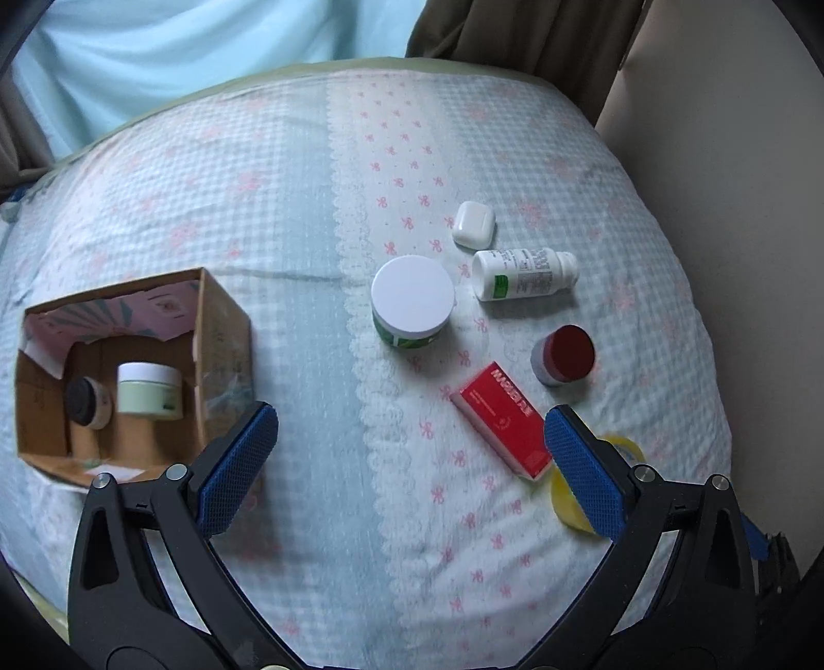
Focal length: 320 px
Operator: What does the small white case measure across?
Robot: 4.3 centimetres
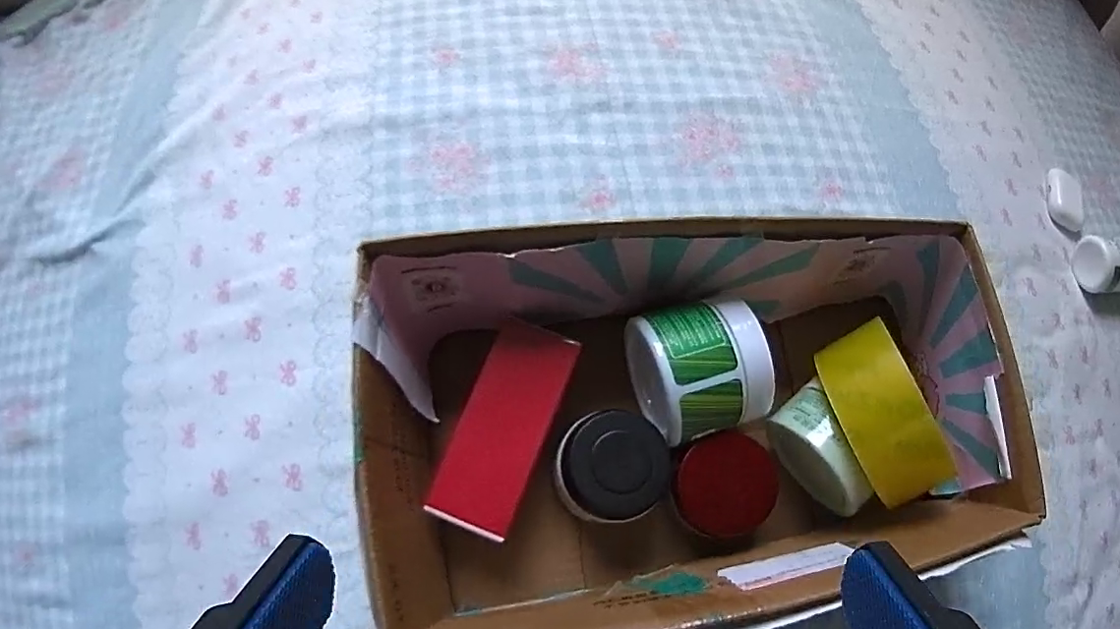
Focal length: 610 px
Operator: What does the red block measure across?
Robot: 4.2 centimetres
